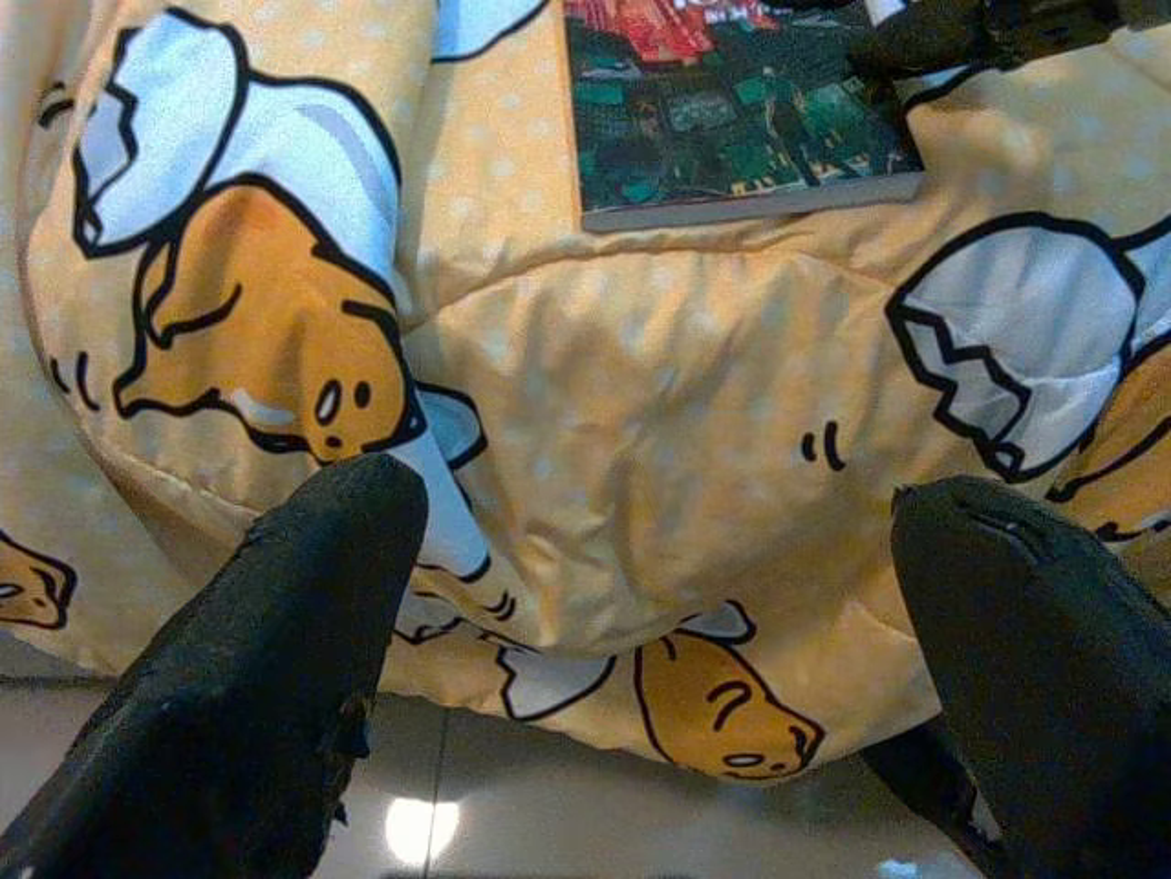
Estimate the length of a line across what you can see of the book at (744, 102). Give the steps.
Real span ≈ 14.1 cm
Endpoints: (576, 117), (893, 89)
Apparent span = √((893 − 576)² + (117 − 89)²) = 318 px
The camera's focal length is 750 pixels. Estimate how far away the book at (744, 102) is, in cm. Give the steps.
Depth = focal length × real span ÷ apparent span = 750 × 14.1 ÷ 318 = 33.3 cm
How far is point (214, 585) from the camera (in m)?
0.07
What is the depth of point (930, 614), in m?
0.09
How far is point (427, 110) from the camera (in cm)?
34.6
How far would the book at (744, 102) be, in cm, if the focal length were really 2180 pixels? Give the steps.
Depth = focal length × real span ÷ apparent span = 2180 × 14.1 ÷ 318 = 96.7 cm
